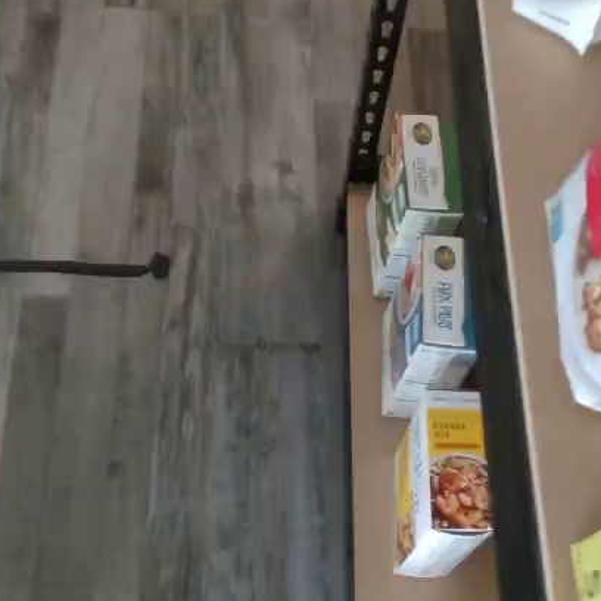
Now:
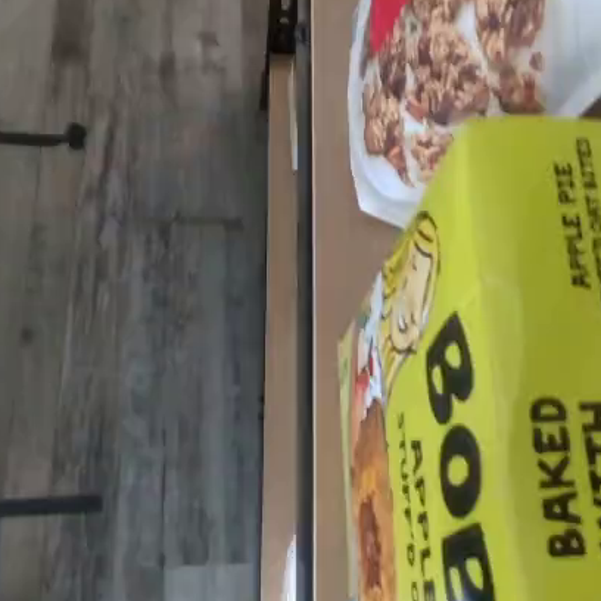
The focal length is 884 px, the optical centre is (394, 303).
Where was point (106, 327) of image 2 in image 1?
[191, 457]
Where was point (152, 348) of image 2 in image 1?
[236, 477]
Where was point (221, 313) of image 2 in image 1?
[304, 439]
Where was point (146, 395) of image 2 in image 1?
[231, 527]
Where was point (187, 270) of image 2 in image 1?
[269, 396]
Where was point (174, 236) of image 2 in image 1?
[256, 362]
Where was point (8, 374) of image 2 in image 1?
[95, 508]
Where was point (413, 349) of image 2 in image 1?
out of view
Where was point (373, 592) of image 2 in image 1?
out of view
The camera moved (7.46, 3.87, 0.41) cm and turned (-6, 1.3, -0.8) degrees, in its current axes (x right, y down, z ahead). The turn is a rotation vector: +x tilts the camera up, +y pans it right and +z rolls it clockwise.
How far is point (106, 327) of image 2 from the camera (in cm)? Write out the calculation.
Same point in image 1: (191, 457)
Lens distortion: small
Without the rotation = (191, 457) rotated by (6, -1.3, 0.8) degrees = (171, 361)
Shift in x = 171 - 106 = 65 px
Pixels from centre = 171 - 394 = -223 px
Depth = (focal length · move right - pixels from centre · move ahead) / shift = (884 · 7.46 - (-223) · 0.41) / 65 = (6594.64 - (-91.43)) / 65 = 6686.07 / 65 = 102.9 cm
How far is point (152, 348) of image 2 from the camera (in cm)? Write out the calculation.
Same point in image 1: (236, 477)
Lens distortion: small
Without the rotation = (236, 477) rotated by (6, -1.3, 0.8) degrees = (216, 381)
Shift in x = 216 - 152 = 64 px
Pixels from centre = 216 - 394 = -178 px
Depth = (focal length · move right - pixels from centre · move ahead) / shift = (884 · 7.46 - (-178) · 0.41) / 64 = (6594.64 - (-72.98)) / 64 = 6667.62 / 64 = 104.2 cm
